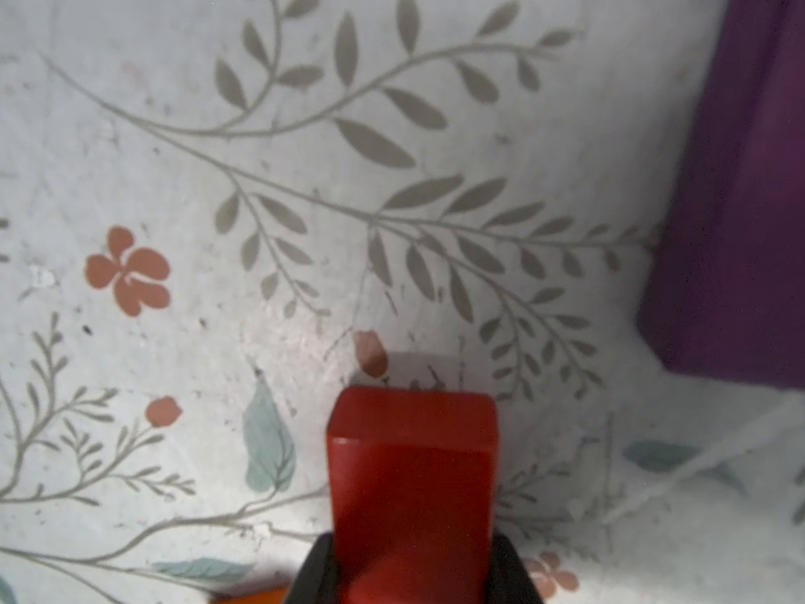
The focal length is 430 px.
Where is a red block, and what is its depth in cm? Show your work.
Pixel: (413, 444)
Edges: (334, 534), (490, 543)
Span in pixels = sqrt((490 - 334)^2 + (543 - 534)^2) = 156 px
True span: about 2.8 cm
Distance from the camera = focal length * true span / span in pixels = 430 * 2.8 / 156 = 7.7 cm
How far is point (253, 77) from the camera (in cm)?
6.6
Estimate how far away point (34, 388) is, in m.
0.095
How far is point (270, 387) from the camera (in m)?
0.087
